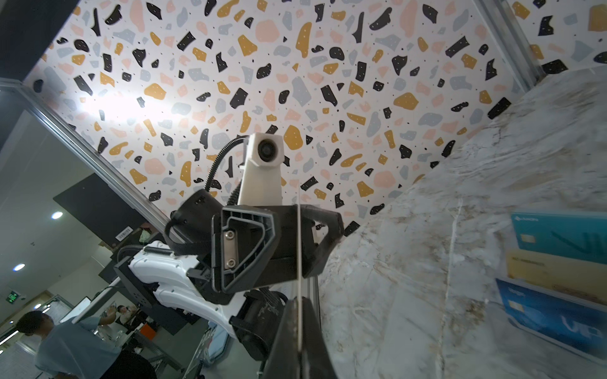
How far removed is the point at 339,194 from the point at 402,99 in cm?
30.0

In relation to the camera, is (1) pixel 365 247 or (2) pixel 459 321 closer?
(2) pixel 459 321

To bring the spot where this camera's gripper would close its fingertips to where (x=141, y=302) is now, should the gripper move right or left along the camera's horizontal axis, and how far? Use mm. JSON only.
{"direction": "left", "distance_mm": 305}

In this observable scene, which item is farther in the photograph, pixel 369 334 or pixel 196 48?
pixel 196 48

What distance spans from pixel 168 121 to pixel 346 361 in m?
0.705

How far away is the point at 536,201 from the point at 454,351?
23.5cm

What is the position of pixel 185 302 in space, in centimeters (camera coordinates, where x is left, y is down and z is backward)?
(20.3, 19.3, -38.1)

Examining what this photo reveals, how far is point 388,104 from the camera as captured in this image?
582 mm

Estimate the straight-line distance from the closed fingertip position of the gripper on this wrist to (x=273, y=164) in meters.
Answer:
0.149

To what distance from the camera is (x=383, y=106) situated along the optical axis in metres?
0.584

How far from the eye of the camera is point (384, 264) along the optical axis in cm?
43.0

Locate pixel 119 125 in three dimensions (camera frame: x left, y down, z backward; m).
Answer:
(0.542, -0.175, -0.641)

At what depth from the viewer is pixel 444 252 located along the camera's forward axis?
0.355 meters

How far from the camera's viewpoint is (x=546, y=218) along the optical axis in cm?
21.1

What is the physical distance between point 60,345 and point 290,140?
284.5cm

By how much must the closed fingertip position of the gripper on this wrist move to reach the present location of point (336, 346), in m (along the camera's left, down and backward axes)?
(-0.066, 0.212, -0.279)

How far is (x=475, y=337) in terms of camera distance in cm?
24.8

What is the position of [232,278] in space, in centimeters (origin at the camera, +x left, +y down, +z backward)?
(5.2, 6.6, -16.4)

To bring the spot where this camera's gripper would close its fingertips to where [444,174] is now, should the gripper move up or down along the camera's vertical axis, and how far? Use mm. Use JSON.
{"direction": "up", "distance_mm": 79}

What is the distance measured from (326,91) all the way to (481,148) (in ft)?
1.263

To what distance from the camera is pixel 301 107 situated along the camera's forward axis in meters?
0.601

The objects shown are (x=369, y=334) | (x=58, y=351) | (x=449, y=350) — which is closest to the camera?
(x=449, y=350)

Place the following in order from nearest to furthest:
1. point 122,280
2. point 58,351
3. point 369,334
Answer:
1. point 369,334
2. point 122,280
3. point 58,351

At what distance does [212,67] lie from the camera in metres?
0.590

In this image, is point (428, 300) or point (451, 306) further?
point (428, 300)

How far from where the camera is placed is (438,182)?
0.496 metres

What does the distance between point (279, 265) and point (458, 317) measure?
25.2cm
